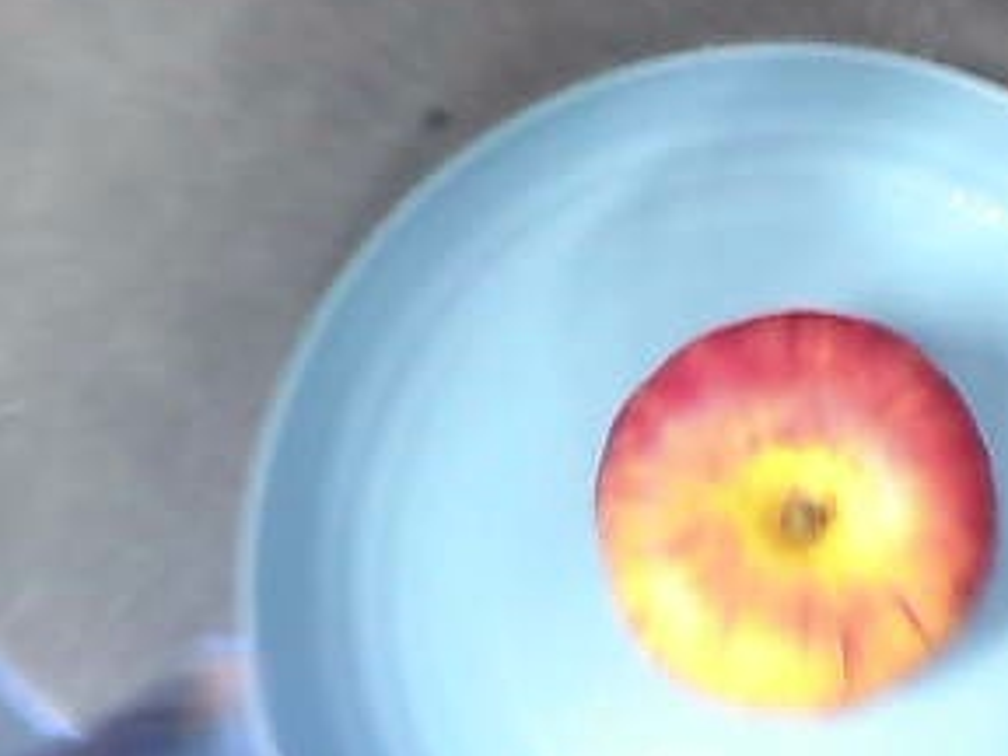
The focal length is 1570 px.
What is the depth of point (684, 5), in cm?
34.6
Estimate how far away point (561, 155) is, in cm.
32.0
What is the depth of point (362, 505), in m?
0.32
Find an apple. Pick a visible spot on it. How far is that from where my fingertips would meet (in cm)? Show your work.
Where the fingertips would meet: pixel (695, 698), depth ≈ 13.4 cm
Apple: pixel (796, 488), depth ≈ 24.6 cm
Ahead = object depth - fingertip depth = 24.6 - 13.4 = 11.2 cm
Right of the fingertips ≈ 1.6 cm
Down from the fingertips ≈ -1.1 cm
Distance = sqrt(ahead^2 + right^2 + down^2) = sqrt(11.2^2 + 1.6^2 + (-1.1)^2) = 11.4 cm
